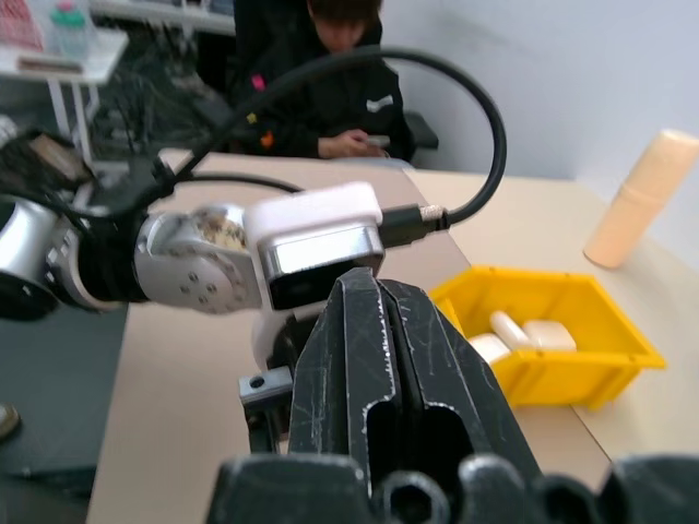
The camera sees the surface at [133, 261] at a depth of 25.0 cm.
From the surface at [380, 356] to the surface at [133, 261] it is 22.7 cm.
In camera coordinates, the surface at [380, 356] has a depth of 6.3 cm.
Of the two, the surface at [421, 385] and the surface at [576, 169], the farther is the surface at [576, 169].
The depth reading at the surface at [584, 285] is 42.8 cm.
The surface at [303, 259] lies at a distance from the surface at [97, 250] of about 16.9 cm.
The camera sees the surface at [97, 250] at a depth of 25.2 cm.
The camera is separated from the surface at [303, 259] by 14.6 cm.
